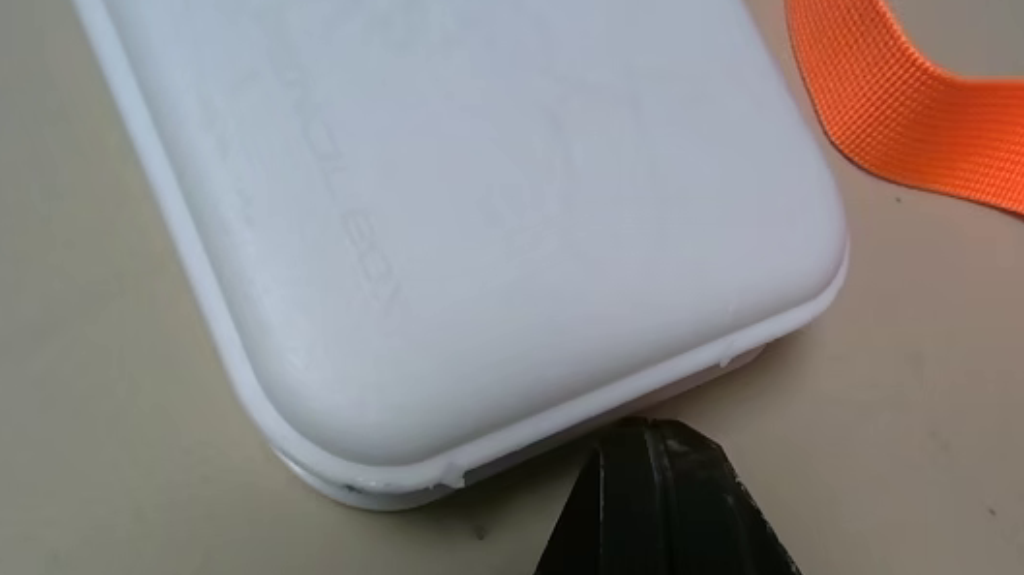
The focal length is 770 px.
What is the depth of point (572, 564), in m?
0.09
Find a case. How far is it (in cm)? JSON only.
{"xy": [457, 190], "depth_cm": 9.8}
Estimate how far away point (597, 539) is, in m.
0.09
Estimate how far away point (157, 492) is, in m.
0.10
